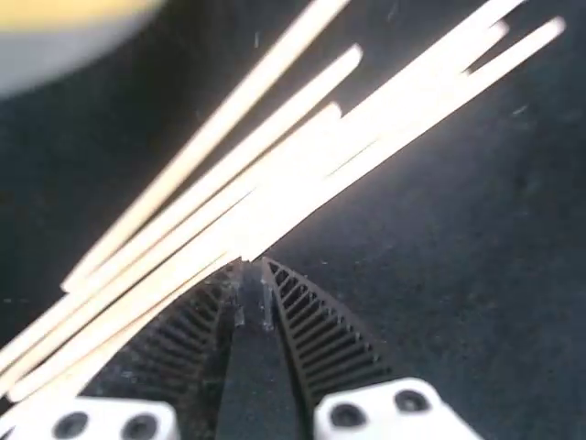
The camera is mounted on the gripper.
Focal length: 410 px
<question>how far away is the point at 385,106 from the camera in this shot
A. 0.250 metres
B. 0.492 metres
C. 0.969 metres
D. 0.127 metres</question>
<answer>D.</answer>
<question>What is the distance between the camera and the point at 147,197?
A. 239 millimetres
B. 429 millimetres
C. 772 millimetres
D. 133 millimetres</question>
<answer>D.</answer>
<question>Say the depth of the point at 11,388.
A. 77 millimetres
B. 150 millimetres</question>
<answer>B.</answer>
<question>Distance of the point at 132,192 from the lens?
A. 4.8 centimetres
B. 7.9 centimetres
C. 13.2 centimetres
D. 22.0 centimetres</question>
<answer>C.</answer>
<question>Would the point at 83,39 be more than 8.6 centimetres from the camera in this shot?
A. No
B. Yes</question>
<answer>B.</answer>
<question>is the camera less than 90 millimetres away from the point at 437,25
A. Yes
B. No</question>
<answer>B.</answer>
